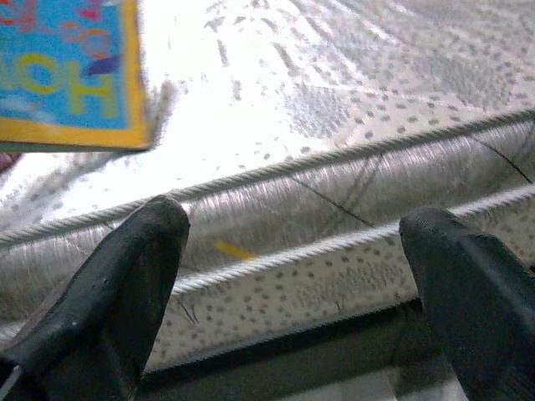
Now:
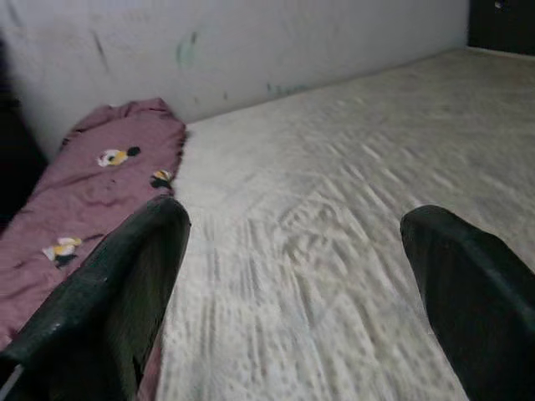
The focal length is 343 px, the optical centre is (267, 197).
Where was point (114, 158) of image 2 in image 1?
out of view
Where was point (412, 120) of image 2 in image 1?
out of view
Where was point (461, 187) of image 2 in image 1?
out of view
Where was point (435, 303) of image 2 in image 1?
on the gripper
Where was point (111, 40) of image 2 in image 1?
out of view
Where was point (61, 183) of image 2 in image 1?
out of view
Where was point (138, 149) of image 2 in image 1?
out of view
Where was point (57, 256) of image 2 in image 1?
out of view
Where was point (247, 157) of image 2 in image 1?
out of view
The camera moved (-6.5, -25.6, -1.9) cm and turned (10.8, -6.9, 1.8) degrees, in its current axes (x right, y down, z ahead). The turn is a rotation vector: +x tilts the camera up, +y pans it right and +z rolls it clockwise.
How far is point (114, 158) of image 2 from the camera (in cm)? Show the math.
Match in image 1: out of view, so can't triangulate
Estimated depth ≈ 113.6 cm
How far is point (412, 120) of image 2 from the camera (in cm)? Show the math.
Match in image 1: out of view, so can't triangulate
Estimated depth ≈ 94.0 cm
